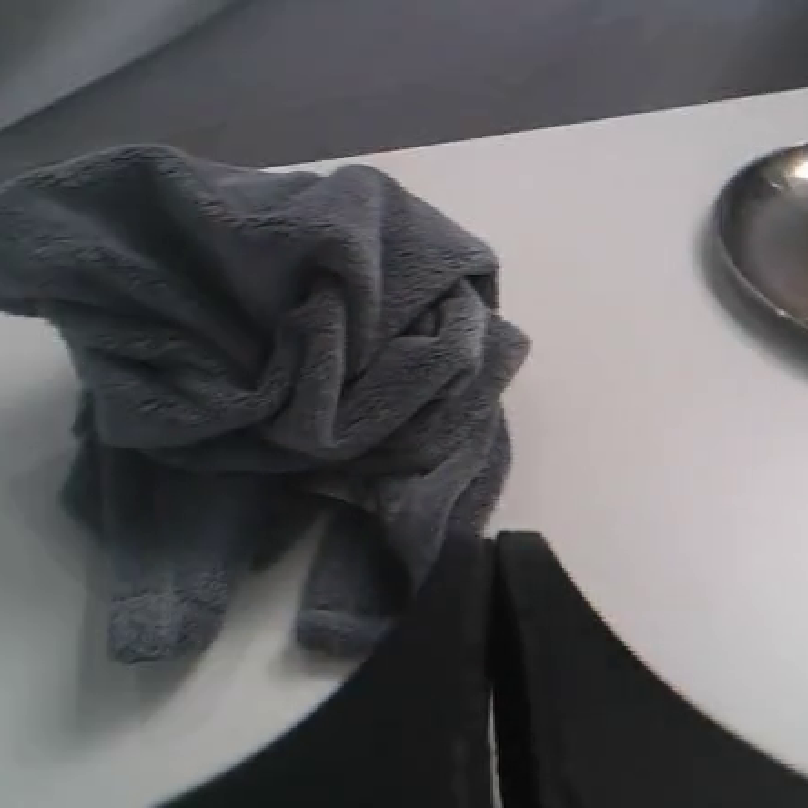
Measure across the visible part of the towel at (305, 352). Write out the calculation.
Physical size ≈ 20.5 cm
Endpoints: (75, 459), (495, 266)
Size in pixels = √((495 − 75)² + (459 − 266)²) = 462 px
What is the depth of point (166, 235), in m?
0.346
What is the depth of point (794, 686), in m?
0.323
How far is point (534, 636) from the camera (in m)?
0.088
